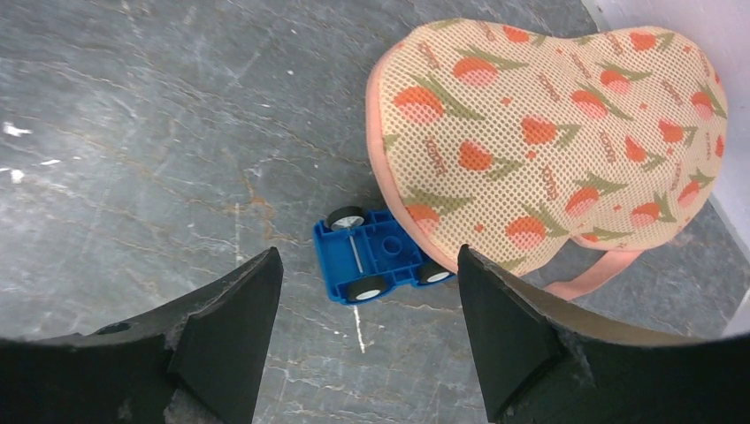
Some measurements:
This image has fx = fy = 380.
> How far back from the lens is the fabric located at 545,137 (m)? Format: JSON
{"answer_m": 0.234}
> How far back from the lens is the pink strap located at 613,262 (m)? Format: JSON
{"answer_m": 0.345}
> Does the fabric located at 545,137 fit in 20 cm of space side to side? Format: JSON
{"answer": true}
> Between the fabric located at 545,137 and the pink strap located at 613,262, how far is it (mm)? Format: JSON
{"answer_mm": 182}
